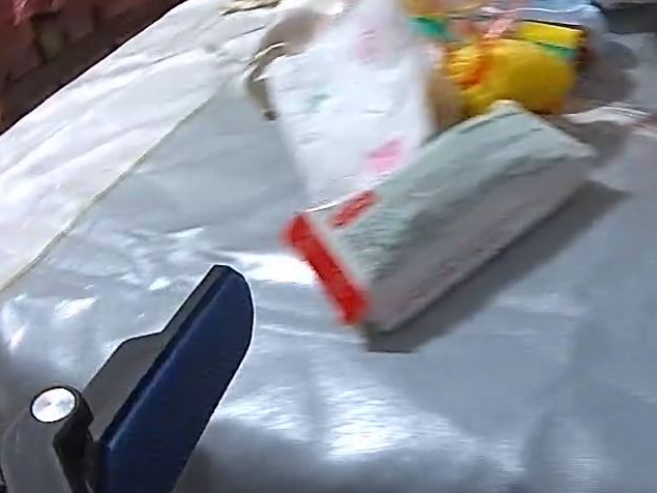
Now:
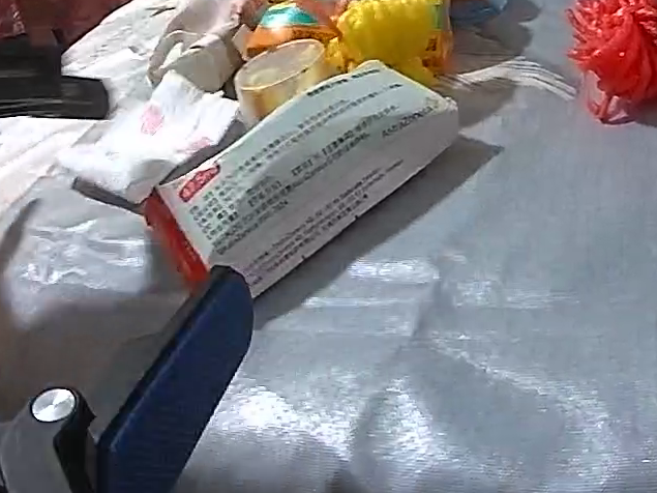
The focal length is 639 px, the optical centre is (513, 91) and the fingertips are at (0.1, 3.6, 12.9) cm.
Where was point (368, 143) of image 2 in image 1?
[515, 183]
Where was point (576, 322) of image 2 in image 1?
out of view
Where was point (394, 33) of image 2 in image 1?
[529, 78]
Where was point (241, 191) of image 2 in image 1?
[399, 222]
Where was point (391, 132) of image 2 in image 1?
[535, 173]
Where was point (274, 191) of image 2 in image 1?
[431, 223]
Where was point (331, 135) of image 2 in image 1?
[483, 173]
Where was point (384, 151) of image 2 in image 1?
[526, 191]
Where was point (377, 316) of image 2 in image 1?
[531, 345]
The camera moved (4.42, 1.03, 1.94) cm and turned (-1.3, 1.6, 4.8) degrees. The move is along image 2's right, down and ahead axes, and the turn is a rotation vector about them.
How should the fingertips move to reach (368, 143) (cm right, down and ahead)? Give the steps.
Same point in image 1: (515, 183)
Lens distortion: small
Without the rotation = (515, 183) rotated by (1.3, -1.6, -4.8) degrees = (504, 169)
Disparity in x = 504 - 368 = 136 px
Pixels from centre = 504 - 513 = -9 px
Depth = (focal length * move right - pixels from centre * move ahead) / disparity = (639 * 4.42 - (-9) * 1.94) / 136 = (2824.38 - (-17.46)) / 136 = 2841.84 / 136 = 20.9 cm
Right of the camera = (x - centre x) * depth / focal length = (368 - 513) * 20.9 / 639 = -4.7 cm
Down from the camera = (y - centre y) * depth / focal length = (143 - 91) * 20.9 / 639 = 1.7 cm
From the fingertips = (right, down, depth) - fingertips = (-4.7, 1.7, 20.9) - (0.1, 3.6, 12.9) = (-4.8, -1.9, 8.0) cm
Between the fingers? no
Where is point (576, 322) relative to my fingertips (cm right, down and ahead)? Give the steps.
Same point in image 1: out of view, so can't triangulate
Depth: about 15.2 cm
Right of the camera: about 1.6 cm
Down from the camera: about 5.8 cm
From the fingertips = (right, down, depth) - fingertips = (1.6, 5.8, 15.2) - (0.1, 3.6, 12.9) = (1.5, 2.2, 2.3) cm
Between the fingers? no
